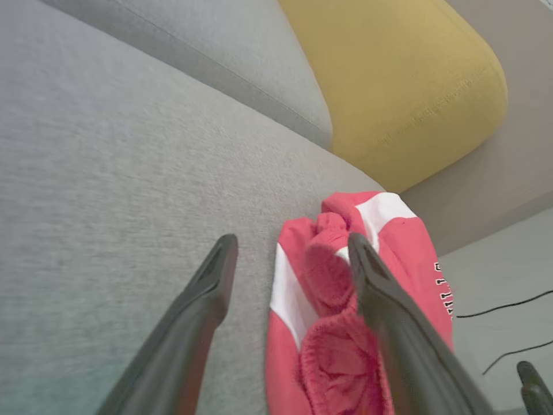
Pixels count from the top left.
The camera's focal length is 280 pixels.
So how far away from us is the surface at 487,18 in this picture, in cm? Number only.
75.3

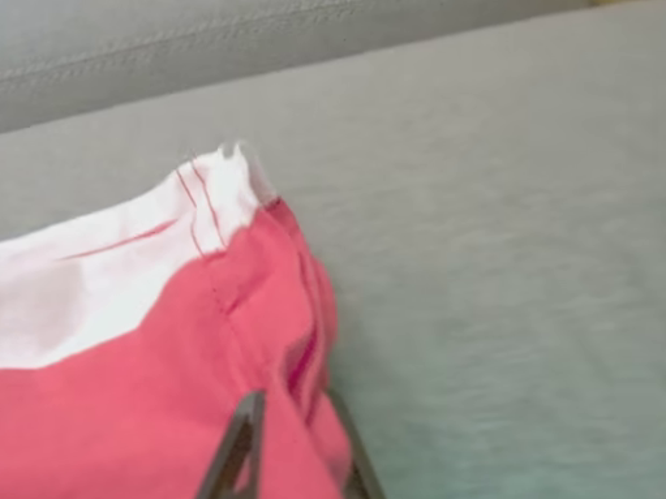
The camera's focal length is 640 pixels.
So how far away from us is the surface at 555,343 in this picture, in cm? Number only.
14.4

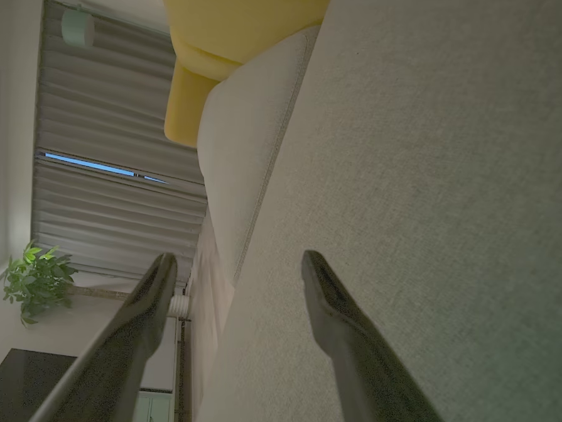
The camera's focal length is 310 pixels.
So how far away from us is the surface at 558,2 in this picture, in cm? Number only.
13.6

